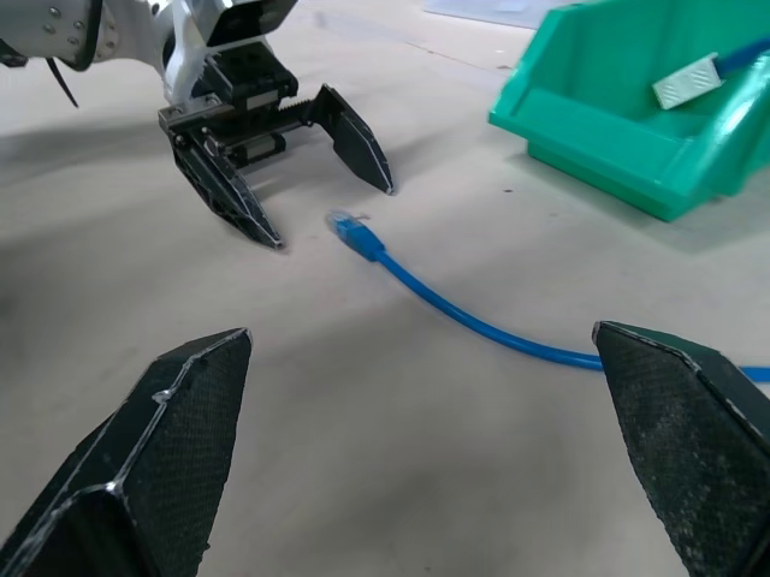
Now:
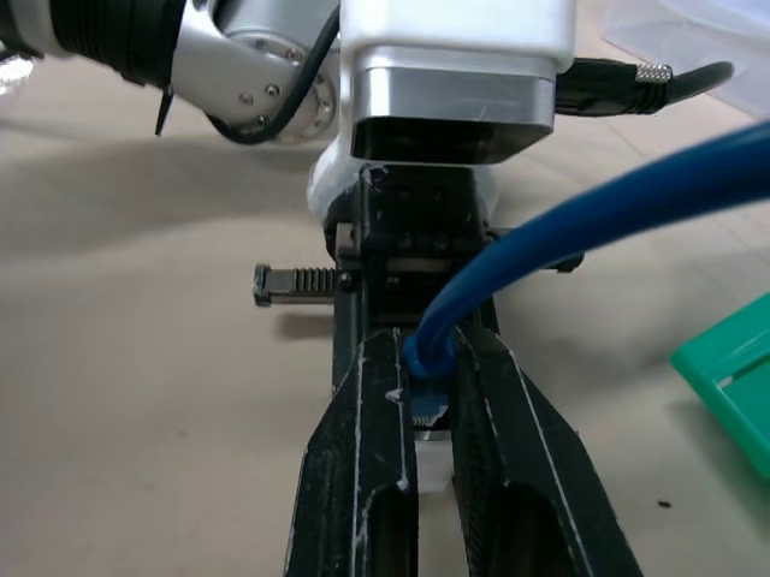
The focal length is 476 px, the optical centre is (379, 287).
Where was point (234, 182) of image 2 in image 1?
hidden
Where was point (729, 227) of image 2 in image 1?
hidden
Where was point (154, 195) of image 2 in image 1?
[145, 159]
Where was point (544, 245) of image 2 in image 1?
on the gripper
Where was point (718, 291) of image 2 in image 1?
hidden
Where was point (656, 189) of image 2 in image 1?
on the gripper
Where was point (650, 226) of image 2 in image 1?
on the gripper
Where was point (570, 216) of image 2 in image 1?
on the gripper
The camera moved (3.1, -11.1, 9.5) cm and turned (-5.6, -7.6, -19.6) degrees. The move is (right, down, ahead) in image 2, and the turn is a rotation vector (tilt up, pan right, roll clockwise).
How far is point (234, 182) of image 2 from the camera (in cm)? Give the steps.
In image 1: hidden, so can't triangulate
Depth ≈ 22.5 cm
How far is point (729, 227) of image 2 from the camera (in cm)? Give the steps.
In image 1: hidden, so can't triangulate
Depth ≈ 23.8 cm
